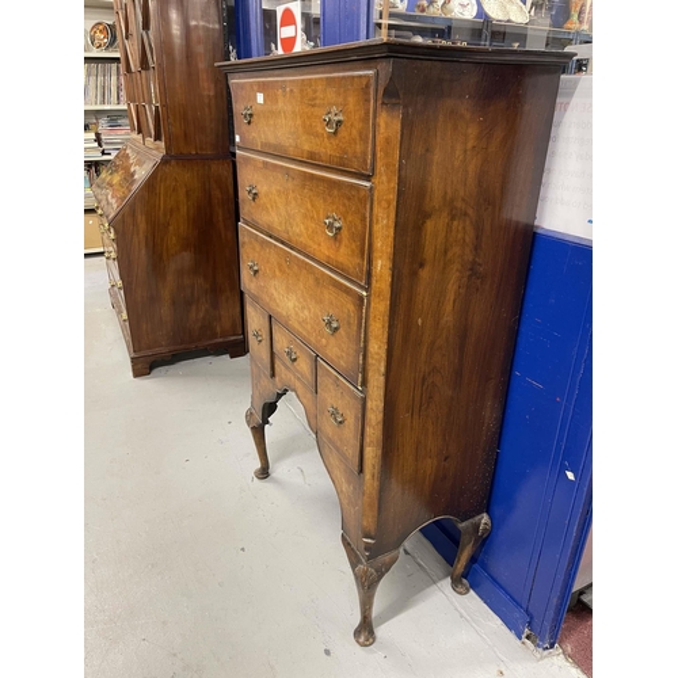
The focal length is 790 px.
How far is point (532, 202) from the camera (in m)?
1.99
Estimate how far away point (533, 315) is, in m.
2.10
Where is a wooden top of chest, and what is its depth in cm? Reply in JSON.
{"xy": [400, 52], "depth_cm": 164.1}
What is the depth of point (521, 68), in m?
1.80
